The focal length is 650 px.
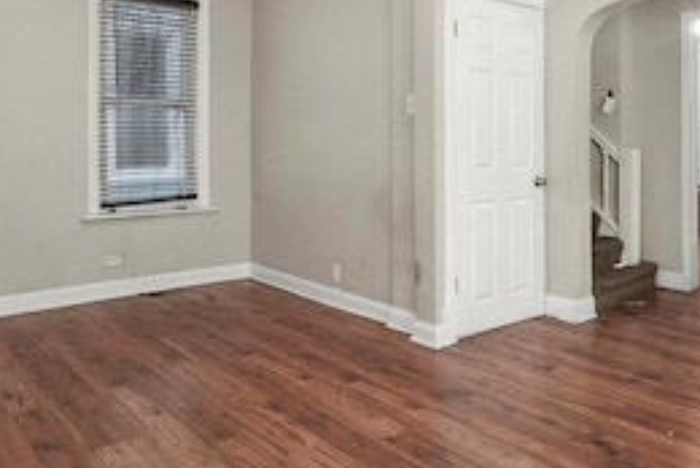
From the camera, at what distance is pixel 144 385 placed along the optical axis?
380 cm

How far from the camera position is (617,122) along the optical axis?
17.2 ft

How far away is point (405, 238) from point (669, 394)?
1936 millimetres

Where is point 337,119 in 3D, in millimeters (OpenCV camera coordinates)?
(-36, -885, 5001)

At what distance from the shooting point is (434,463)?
2668mm

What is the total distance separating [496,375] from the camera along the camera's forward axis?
11.5ft

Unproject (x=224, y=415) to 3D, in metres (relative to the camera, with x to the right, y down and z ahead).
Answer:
(-0.50, 0.79, 3.35)

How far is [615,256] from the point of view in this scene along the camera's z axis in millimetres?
5168

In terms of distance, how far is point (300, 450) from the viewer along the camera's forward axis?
9.55 ft

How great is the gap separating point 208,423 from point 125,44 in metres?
3.52

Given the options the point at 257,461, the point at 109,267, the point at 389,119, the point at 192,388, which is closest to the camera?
the point at 257,461

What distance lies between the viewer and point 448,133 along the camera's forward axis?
12.8ft

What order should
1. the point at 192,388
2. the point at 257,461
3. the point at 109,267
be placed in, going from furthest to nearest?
the point at 109,267 → the point at 192,388 → the point at 257,461

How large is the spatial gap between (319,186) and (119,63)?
1.88 meters

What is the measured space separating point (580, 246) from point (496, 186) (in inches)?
29.7

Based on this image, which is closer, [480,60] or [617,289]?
[480,60]

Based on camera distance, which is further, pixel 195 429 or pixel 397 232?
pixel 397 232

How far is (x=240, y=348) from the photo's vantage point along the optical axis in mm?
4311

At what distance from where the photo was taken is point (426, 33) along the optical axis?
3.85 meters

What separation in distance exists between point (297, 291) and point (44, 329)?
1.66m

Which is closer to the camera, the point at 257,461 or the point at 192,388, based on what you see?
the point at 257,461

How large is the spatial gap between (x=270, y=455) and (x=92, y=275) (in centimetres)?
324

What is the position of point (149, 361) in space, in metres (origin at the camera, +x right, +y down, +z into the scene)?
(-1.03, 0.67, 4.18)
